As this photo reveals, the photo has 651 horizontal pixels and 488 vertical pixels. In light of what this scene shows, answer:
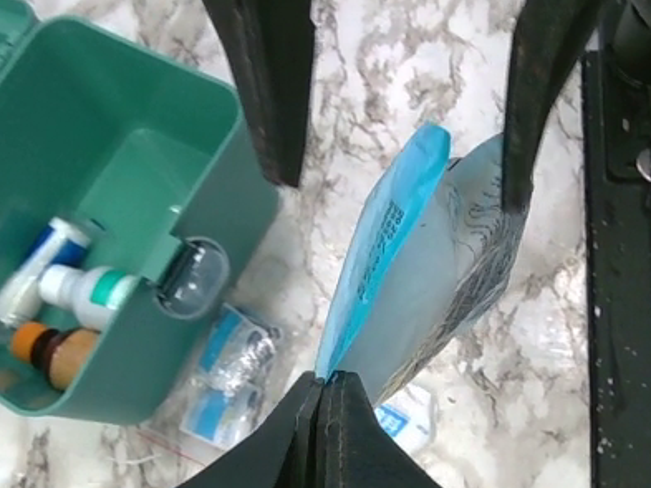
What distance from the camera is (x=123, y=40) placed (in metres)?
0.409

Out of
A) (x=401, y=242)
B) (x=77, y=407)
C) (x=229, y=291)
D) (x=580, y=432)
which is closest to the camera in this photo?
(x=401, y=242)

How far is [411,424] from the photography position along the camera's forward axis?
408 mm

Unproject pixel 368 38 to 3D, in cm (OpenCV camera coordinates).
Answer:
(3.5, -16.3, 53.6)

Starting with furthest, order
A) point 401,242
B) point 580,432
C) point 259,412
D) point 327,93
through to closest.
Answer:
point 327,93 → point 259,412 → point 580,432 → point 401,242

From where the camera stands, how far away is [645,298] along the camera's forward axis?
0.430 m

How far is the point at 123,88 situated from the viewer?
47.8cm

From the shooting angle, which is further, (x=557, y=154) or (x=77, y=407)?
(x=557, y=154)

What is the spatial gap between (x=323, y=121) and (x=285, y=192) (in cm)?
6.5

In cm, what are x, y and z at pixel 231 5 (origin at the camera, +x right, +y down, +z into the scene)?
(-2.2, -5.5, 15.7)

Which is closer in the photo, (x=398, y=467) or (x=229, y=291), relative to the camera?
(x=398, y=467)

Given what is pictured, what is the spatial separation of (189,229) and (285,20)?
8.70 inches

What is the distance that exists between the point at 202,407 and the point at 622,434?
0.915 feet

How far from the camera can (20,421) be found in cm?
46.6

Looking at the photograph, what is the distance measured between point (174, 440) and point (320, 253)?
16.7 centimetres

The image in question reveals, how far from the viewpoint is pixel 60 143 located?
0.477m

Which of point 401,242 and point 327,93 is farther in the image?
point 327,93

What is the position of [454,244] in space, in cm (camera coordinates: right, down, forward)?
(3.0, 0.0, 15.2)

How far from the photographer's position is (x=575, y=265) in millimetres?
445

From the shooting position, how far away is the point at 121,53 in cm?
42.5

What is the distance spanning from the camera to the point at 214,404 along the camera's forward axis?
0.437m

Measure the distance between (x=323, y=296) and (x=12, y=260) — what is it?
227mm

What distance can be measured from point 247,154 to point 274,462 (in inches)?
12.95
